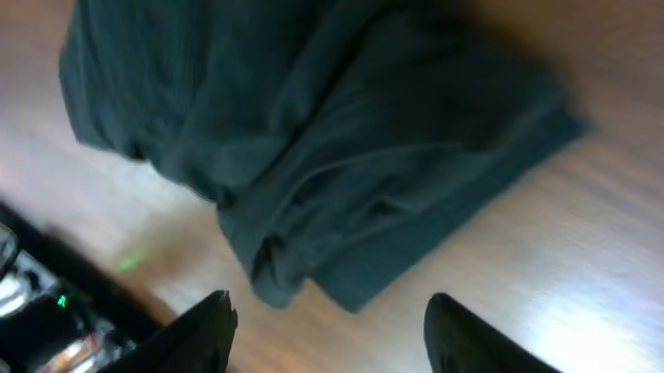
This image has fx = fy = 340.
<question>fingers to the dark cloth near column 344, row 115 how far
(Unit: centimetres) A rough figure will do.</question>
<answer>10</answer>
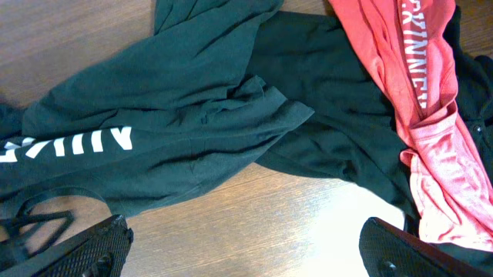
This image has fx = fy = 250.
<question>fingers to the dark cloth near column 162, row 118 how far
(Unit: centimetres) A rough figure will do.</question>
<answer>35</answer>
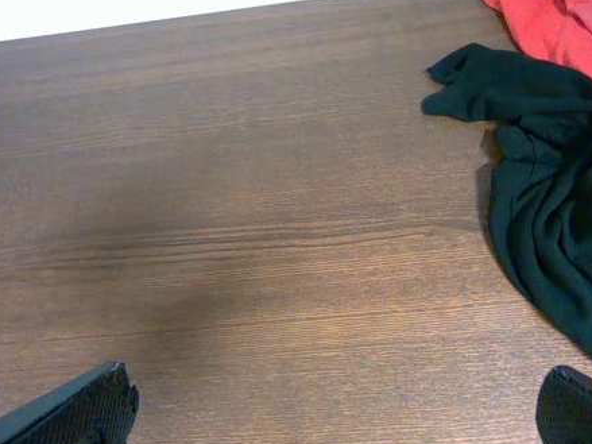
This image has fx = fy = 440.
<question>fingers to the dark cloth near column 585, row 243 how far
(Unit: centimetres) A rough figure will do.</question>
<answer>35</answer>
